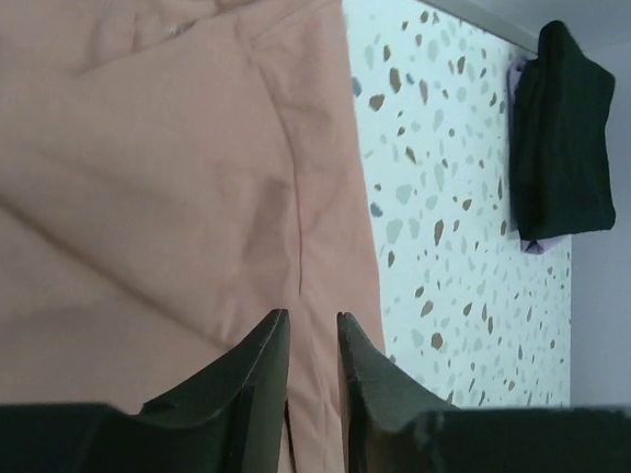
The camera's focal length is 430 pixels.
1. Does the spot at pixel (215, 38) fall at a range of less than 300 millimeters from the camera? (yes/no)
Yes.
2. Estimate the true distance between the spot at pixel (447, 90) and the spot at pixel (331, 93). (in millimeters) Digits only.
153
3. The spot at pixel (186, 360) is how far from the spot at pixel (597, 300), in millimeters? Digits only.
696
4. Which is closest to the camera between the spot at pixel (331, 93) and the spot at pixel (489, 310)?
spot at pixel (331, 93)
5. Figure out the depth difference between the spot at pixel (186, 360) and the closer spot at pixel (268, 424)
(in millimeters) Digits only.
115
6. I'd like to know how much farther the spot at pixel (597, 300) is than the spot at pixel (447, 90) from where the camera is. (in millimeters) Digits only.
283
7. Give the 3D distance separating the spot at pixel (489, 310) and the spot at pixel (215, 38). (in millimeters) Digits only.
388
